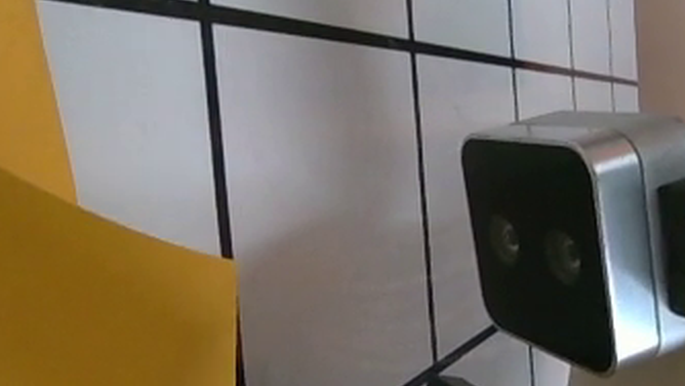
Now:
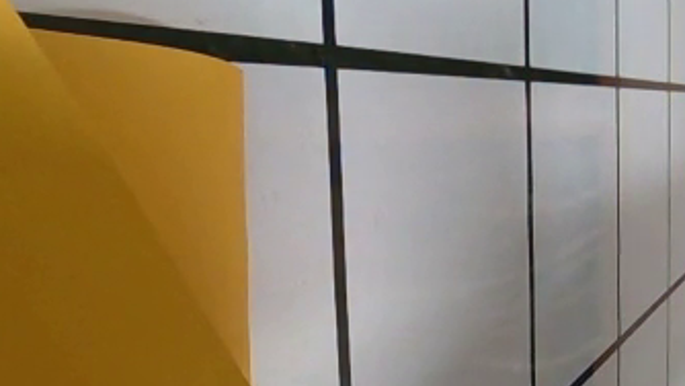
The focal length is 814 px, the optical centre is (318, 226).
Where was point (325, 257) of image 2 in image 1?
[207, 186]
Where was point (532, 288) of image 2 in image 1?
[427, 241]
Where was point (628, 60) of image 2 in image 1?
[524, 42]
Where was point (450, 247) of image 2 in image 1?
[337, 193]
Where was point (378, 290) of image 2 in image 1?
[263, 222]
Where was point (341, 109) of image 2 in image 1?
[217, 60]
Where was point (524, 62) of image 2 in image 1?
[408, 35]
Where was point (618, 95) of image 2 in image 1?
[514, 75]
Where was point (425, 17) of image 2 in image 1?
out of view
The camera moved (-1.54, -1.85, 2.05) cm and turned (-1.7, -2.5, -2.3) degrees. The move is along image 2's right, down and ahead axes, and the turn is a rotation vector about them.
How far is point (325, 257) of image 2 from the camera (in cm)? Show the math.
Same point in image 1: (207, 186)
Lens distortion: small
Without the rotation = (207, 186) rotated by (1.7, 2.5, 2.3) degrees = (245, 158)
Parallax in y = 158 - 257 = -99 px
Pixels from centre = 158 - 226 = -68 px
Depth = (focal length * move down - pixels from centre * move ahead) / parallax = (814 * (-1.85) - (-68) * 2.05) / (-99) = (-1505.9 - (-139.4)) / (-99) = -1366.5 / (-99) = 13.8 cm
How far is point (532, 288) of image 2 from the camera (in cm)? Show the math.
Same point in image 1: (427, 241)
Lens distortion: small
Without the rotation = (427, 241) rotated by (1.7, 2.5, 2.3) degrees = (463, 222)
Parallax in x = 463 - 532 = -69 px
Pixels from centre = 463 - 318 = 145 px
Depth = (focal length * move right - pixels from centre * move ahead) / parallax = (814 * (-1.54) - 145 * 2.05) / (-69) = (-1253.56 - 297.25) / (-69) = -1550.81 / (-69) = 22.5 cm
